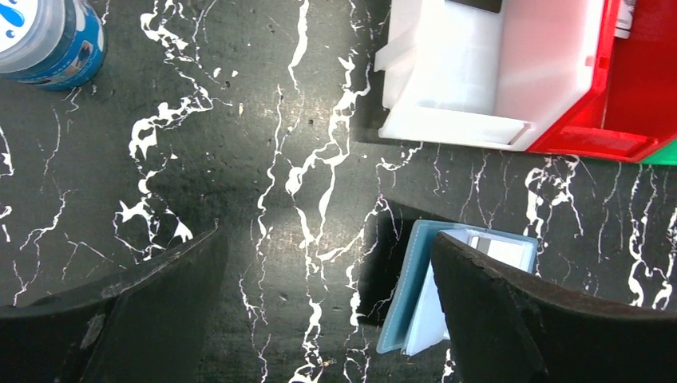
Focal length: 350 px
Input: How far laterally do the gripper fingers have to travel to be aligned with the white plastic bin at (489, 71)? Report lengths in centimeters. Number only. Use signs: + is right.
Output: +13.3
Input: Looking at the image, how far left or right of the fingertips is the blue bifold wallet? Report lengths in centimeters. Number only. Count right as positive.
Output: +6.2
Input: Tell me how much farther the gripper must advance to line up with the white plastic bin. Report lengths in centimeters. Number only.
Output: 17.8
